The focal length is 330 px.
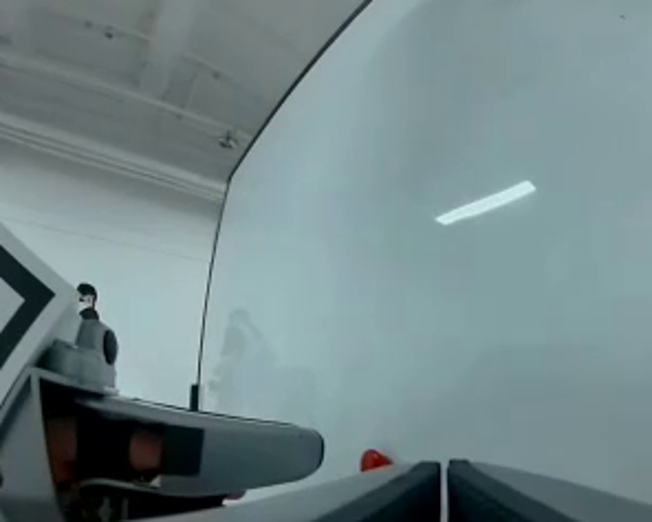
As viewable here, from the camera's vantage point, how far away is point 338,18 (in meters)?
2.394

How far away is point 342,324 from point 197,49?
11.047 ft

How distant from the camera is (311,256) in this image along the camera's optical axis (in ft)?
1.150

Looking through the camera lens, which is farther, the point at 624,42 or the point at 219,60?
the point at 219,60

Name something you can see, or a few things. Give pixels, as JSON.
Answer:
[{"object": "magnet", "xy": [375, 461]}]

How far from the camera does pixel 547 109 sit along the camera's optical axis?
0.465 ft

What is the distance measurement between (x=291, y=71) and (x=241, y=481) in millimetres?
3371

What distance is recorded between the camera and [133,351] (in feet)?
9.919

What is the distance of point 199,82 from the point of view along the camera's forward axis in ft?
10.282

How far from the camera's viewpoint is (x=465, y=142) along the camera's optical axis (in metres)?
0.191

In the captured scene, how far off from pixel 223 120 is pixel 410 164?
12.512 feet

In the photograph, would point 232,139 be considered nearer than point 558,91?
No

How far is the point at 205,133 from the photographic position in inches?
129.15

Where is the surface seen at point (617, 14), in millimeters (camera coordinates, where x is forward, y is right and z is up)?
(109, 137, 139)

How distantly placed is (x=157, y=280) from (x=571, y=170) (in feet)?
11.694

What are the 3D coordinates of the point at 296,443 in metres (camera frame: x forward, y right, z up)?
(0.146, -0.018, -0.083)

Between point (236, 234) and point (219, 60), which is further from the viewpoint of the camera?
point (219, 60)

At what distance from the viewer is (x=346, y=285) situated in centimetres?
27.8
